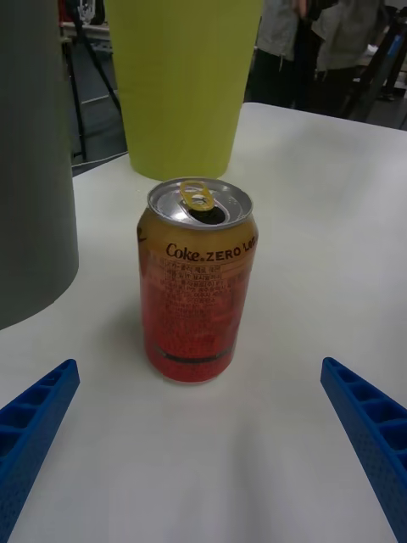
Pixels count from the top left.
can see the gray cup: Yes.
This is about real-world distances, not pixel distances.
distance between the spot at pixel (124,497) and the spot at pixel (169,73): 40.8 centimetres.
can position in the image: (196,279)
